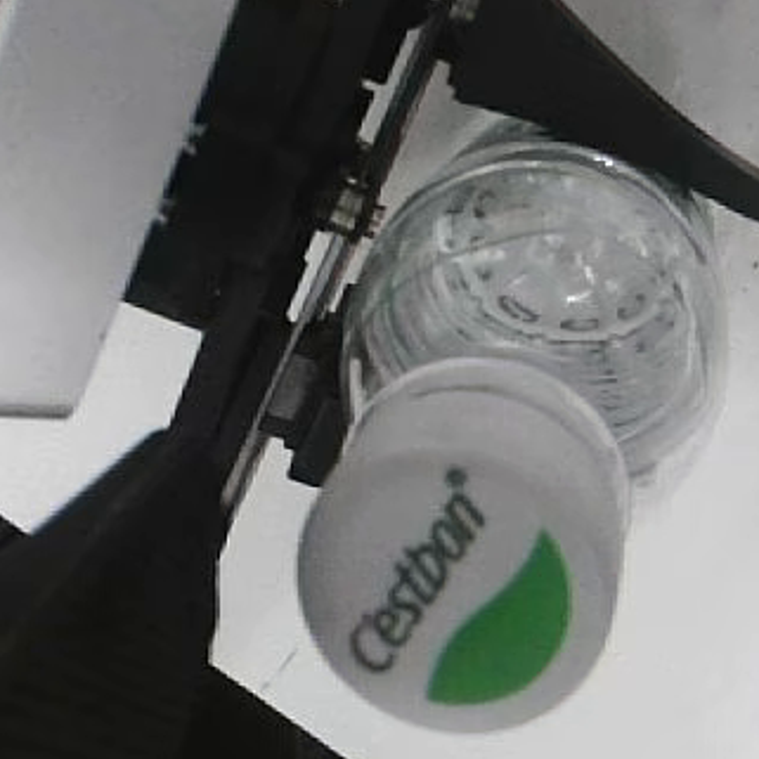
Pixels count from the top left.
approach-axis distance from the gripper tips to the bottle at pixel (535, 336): 5.0 cm
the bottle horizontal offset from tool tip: right: 0.4 cm
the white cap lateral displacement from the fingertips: left: 0.5 cm
